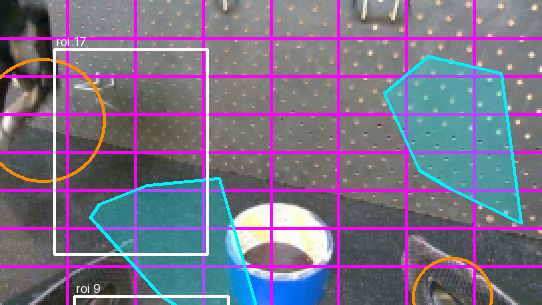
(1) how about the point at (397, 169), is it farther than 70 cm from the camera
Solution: no
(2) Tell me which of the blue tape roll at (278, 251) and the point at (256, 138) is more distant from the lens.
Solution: point at (256, 138)
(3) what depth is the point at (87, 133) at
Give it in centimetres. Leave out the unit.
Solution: 48.1
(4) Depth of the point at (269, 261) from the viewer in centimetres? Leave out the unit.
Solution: 28.5
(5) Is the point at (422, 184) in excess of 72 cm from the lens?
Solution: no
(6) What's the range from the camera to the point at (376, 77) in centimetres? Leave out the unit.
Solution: 31.1
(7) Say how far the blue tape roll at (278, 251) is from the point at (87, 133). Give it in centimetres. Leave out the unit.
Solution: 38.9
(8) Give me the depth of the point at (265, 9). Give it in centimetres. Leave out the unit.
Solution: 31.8
